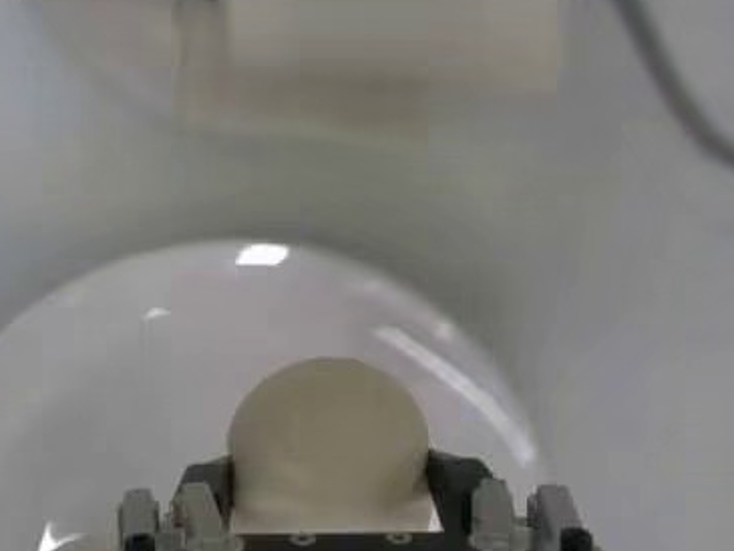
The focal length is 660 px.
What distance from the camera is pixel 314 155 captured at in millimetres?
347

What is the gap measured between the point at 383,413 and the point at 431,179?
179 millimetres

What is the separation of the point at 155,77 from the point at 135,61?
0.040 feet

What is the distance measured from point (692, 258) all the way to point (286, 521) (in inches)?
12.12

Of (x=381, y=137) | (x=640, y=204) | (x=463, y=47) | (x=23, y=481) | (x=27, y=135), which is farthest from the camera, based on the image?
(x=640, y=204)

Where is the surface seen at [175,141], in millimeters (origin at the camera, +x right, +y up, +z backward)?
(-96, 66, -327)

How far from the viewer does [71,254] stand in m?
0.31

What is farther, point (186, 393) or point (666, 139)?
point (666, 139)

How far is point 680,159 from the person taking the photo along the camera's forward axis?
16.11 inches

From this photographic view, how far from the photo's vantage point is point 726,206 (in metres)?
0.41

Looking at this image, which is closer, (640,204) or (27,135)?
(27,135)

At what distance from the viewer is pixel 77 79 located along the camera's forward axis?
316 millimetres

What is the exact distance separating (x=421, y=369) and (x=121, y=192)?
17.1 centimetres

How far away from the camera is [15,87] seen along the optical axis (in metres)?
0.31

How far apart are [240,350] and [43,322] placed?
0.09 metres

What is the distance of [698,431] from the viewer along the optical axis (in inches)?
15.55

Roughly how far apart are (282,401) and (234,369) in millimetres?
108

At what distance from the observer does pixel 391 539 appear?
0.16 m

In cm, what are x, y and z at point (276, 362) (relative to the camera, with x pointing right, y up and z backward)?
(-4.5, -4.3, -31.9)

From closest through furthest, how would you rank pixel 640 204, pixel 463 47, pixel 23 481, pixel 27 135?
pixel 463 47, pixel 23 481, pixel 27 135, pixel 640 204

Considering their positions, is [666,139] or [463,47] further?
[666,139]

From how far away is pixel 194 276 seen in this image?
30.0cm

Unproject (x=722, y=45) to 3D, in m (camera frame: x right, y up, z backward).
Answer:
(0.211, 0.137, -0.425)
